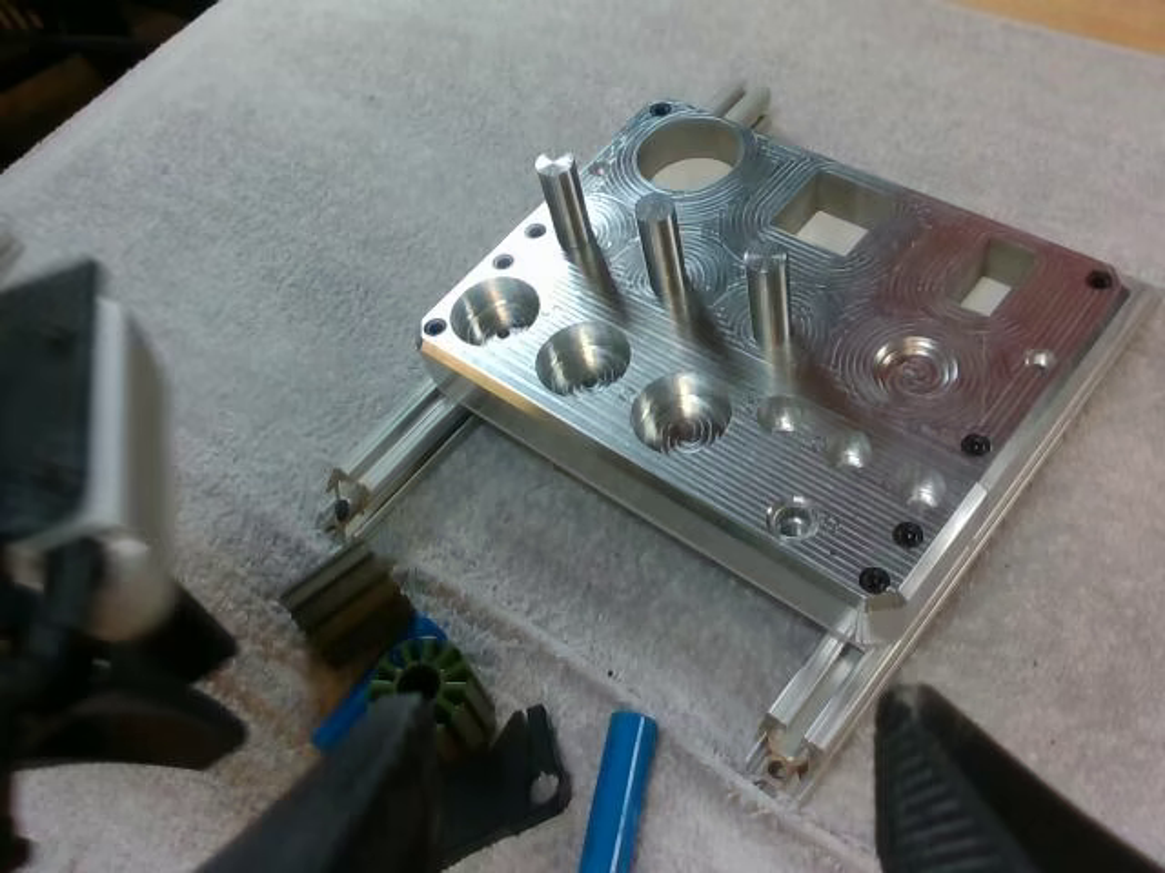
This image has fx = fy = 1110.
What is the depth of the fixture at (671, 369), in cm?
47.1
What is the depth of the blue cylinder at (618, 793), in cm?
39.8
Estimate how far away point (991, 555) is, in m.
0.442
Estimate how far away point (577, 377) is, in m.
0.460
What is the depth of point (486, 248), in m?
0.583
